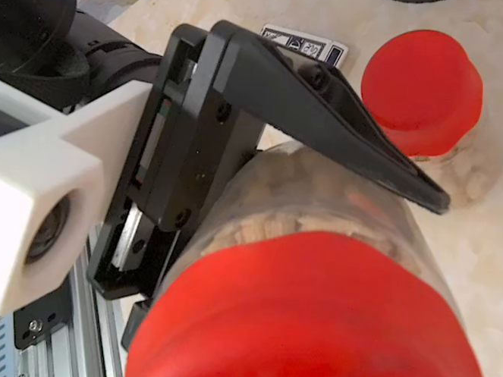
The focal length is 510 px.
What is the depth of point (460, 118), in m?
0.292
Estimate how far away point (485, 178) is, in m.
0.390
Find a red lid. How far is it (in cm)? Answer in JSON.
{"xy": [419, 81], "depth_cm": 29.9}
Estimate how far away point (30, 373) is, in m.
0.513
